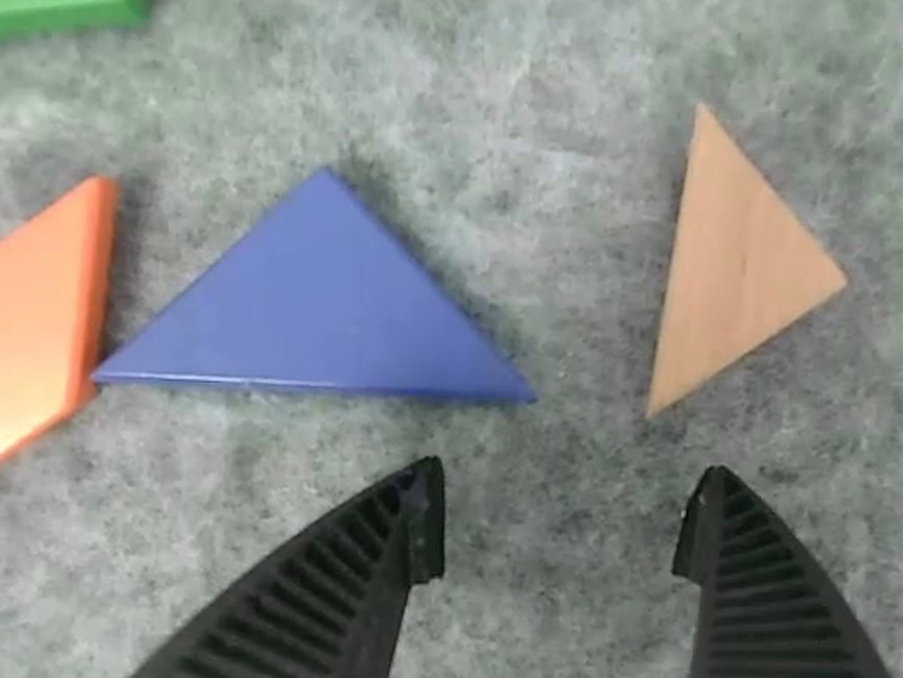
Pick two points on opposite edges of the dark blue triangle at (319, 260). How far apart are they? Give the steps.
Actual size ≈ 3.3 cm
Opposite edges: (313, 387), (324, 169)
Size in the image = √((324 - 313)² + (387 - 169)²) = 218 px
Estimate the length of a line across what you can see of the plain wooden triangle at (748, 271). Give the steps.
Actual size ≈ 2.5 cm
Opposite edges: (672, 259), (842, 286)
Size in the image = √((842 - 672)² + (286 - 259)²) = 172 px
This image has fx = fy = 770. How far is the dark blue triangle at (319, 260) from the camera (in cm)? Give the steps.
Depth = focal length × actual size / size in the image = 770 × 3.3 / 218 = 11.7 cm
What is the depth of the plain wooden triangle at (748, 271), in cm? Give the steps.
Depth = focal length × actual size / size in the image = 770 × 2.5 / 172 = 11.2 cm
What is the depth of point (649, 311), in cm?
12.4
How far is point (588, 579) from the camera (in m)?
0.126
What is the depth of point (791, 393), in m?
0.125
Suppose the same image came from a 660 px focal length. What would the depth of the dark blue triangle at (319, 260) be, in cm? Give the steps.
Depth = focal length × actual size / size in the image = 660 × 3.3 / 218 = 10.0 cm
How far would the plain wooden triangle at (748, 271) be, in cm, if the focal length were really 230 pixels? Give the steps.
Depth = focal length × actual size / size in the image = 230 × 2.5 / 172 = 3.3 cm
